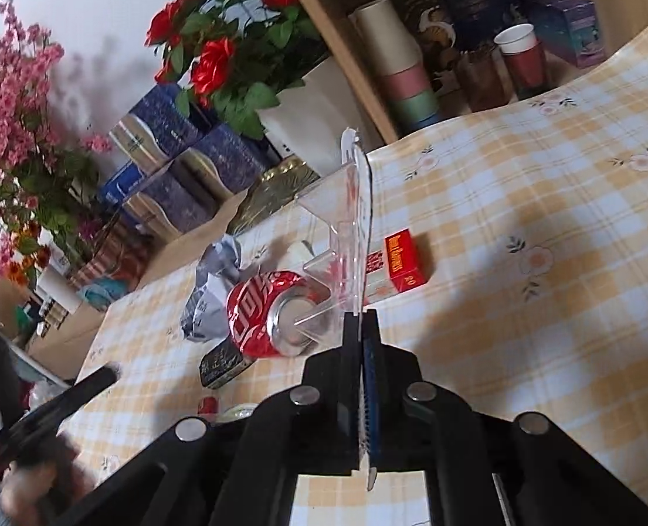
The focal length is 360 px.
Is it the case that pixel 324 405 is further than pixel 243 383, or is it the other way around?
pixel 243 383

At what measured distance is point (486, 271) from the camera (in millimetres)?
286

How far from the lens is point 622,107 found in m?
0.295

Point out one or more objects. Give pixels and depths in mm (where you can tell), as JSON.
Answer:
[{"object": "clear plastic blister package", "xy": [342, 217]}, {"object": "yellow checked tablecloth", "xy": [591, 241], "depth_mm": 237}]

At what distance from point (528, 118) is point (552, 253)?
0.765 ft

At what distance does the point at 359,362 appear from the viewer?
9.7cm

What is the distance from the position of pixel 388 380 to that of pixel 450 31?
2.155 ft

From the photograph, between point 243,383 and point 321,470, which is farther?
point 243,383

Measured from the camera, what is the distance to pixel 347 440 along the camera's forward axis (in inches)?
2.85

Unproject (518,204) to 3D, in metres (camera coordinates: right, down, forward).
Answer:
(0.187, -0.054, 0.309)

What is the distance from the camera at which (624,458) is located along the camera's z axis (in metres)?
0.132

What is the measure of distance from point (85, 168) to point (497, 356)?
3.987 ft

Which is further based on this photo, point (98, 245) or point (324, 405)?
point (98, 245)

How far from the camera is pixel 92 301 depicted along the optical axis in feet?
2.834

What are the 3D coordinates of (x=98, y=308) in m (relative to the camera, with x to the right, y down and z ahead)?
(-0.652, 0.141, 0.889)

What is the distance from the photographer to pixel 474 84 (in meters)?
0.474

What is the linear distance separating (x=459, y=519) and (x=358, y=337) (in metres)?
0.066

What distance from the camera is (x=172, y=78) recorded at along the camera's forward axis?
0.459 meters
